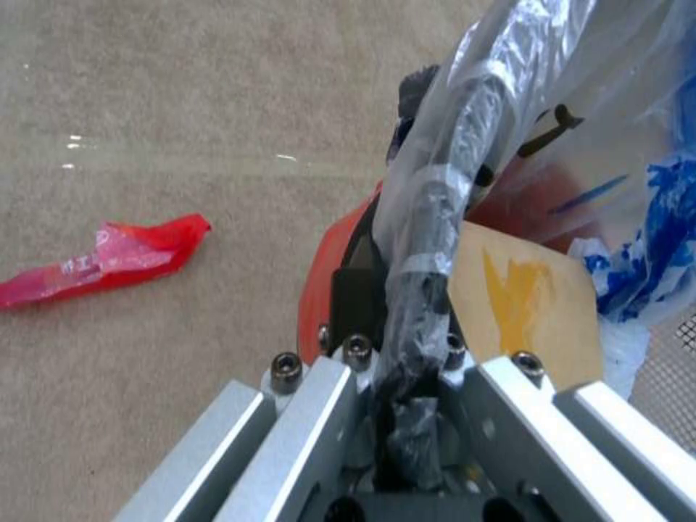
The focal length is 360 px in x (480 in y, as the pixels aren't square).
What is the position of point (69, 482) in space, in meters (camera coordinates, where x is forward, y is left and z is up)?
(0.346, 0.274, -0.165)

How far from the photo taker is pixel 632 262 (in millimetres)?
185

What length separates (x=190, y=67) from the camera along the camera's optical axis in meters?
0.577

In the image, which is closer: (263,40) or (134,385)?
(134,385)

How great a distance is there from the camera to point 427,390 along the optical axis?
3.77 inches

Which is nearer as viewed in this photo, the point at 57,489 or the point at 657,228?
the point at 657,228

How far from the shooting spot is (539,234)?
220 millimetres

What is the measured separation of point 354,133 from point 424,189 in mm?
567

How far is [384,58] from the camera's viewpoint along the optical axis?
755 millimetres

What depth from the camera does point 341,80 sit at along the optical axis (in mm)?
687

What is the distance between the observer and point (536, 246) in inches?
7.67

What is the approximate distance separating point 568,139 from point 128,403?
1.452ft

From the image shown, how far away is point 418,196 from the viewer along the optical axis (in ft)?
0.343

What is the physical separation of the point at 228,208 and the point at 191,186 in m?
0.057

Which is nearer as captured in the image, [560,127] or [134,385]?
[560,127]

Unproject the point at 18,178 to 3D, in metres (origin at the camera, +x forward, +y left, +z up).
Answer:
(0.432, 0.404, 0.075)
